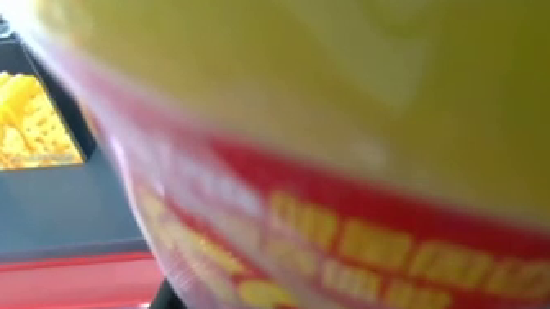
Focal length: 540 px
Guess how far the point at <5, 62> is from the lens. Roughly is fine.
14 inches
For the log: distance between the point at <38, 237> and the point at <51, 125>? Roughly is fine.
3 inches
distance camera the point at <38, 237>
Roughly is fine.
14 inches
